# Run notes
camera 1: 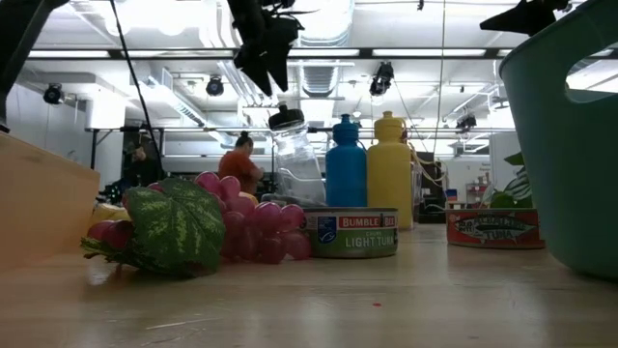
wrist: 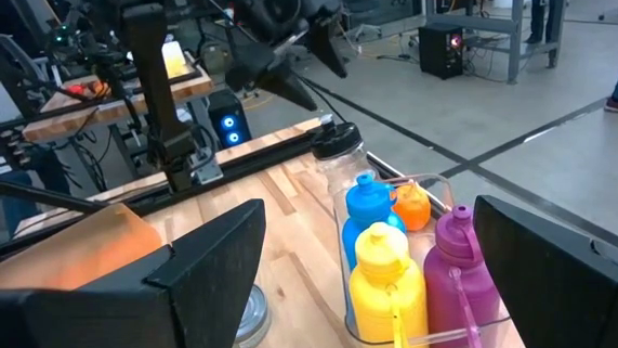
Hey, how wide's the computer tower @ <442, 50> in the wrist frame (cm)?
44 centimetres
